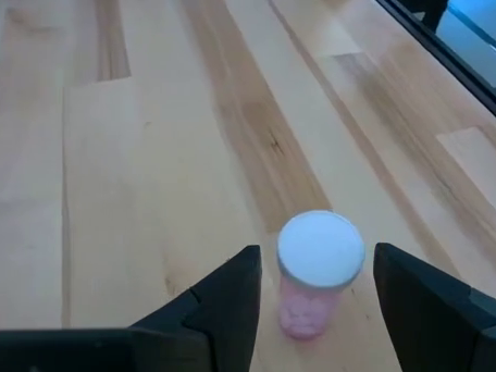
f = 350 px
1. Hey, how wide's the pink medicine bottle seen at (319, 243)? Answer in millimetres.
22mm
